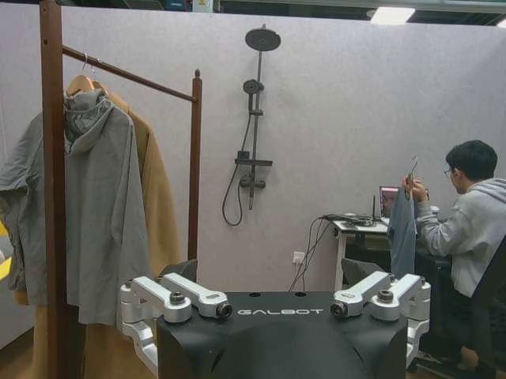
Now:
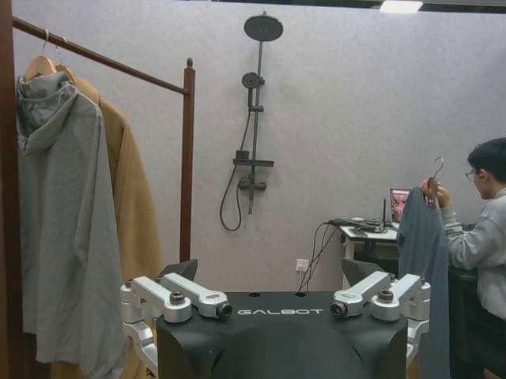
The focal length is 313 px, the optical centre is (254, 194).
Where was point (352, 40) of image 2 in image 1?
[344, 49]
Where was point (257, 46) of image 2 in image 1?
[257, 55]
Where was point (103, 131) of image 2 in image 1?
[133, 137]
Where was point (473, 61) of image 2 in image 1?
[456, 68]
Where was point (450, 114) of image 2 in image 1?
[435, 117]
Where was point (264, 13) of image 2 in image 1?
[263, 26]
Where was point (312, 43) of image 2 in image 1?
[308, 51]
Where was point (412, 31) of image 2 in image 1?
[400, 41]
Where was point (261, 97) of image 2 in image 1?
[260, 102]
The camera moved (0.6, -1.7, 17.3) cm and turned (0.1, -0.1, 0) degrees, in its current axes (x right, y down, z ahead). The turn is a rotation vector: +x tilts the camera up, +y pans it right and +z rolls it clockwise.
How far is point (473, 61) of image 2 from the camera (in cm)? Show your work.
In image 1: (456, 68)
Lens distortion: small
Corrected for the turn = (456, 68) rotated by (-0.1, 0.1, 0) degrees = (457, 68)
Disparity in x = 457 - 473 = -16 px
Pixels from centre = 457 - 254 = 203 px
Depth = (focal length * move right - pixels from centre * move ahead) / disparity = (313 * 0.6 - 203 * 17.3) / (-16) = (187.8 - 3511.9) / (-16) = -3324.1 / (-16) = 207.8 cm
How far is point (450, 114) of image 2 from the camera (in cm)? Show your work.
In image 1: (435, 117)
Lens distortion: small
Corrected for the turn = (435, 117) rotated by (-0.1, 0.1, 0) degrees = (436, 118)
Disparity in x = 436 - 450 = -14 px
Pixels from centre = 436 - 254 = 182 px
Depth = (focal length * move right - pixels from centre * move ahead) / disparity = (313 * 0.6 - 182 * 17.3) / (-14) = (187.8 - 3148.6) / (-14) = -2960.8 / (-14) = 211.5 cm
